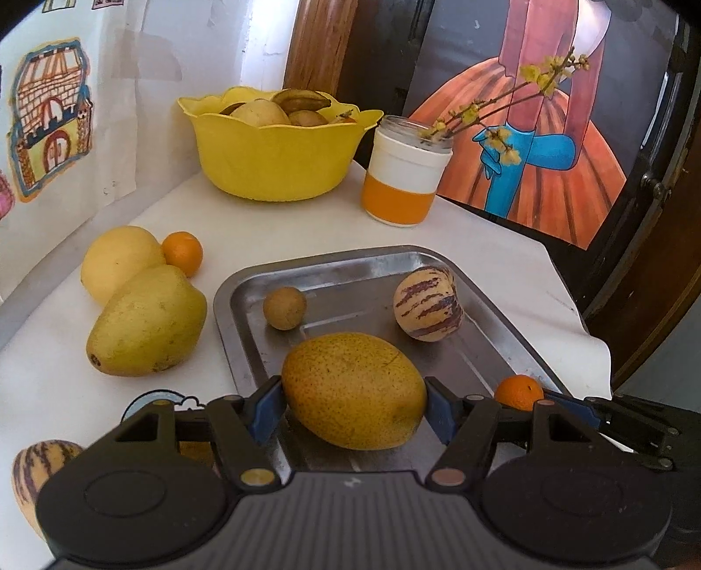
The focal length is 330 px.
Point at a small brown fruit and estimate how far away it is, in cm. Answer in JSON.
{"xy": [285, 308], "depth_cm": 19.4}
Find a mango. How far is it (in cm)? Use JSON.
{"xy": [354, 390], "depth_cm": 11.9}
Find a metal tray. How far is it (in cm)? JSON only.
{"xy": [350, 262], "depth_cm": 25.4}
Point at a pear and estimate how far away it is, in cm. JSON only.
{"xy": [146, 322], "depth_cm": 13.3}
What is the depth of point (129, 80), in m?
0.176
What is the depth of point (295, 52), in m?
0.331
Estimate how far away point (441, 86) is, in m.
0.517
